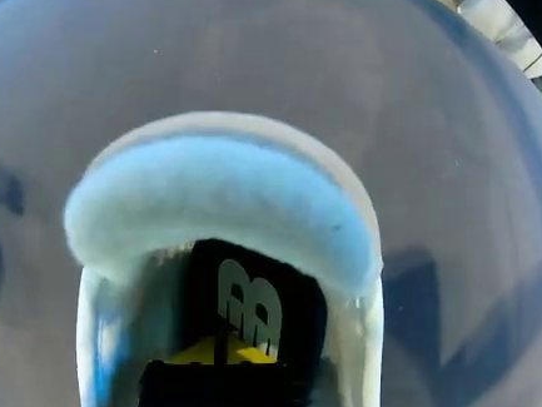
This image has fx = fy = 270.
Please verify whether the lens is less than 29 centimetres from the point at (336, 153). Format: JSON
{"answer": true}
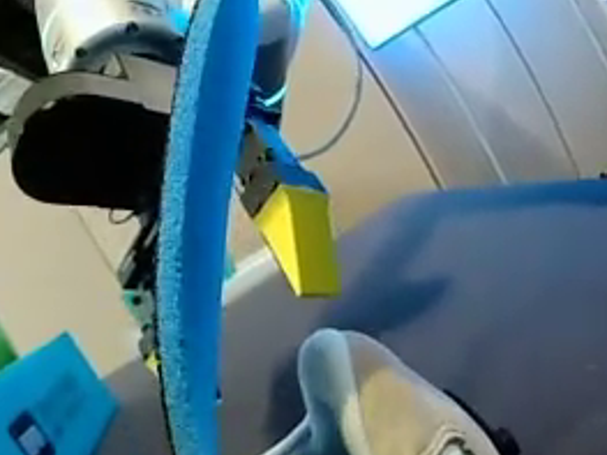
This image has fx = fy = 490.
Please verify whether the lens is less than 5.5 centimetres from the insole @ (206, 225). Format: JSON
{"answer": false}
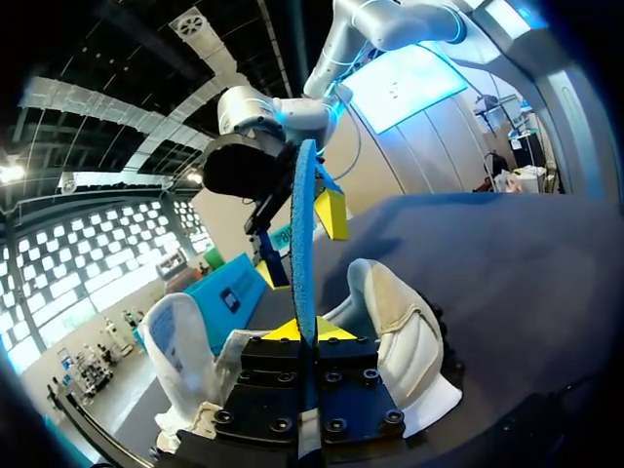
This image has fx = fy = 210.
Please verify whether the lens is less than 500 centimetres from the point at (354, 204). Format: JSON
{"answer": true}
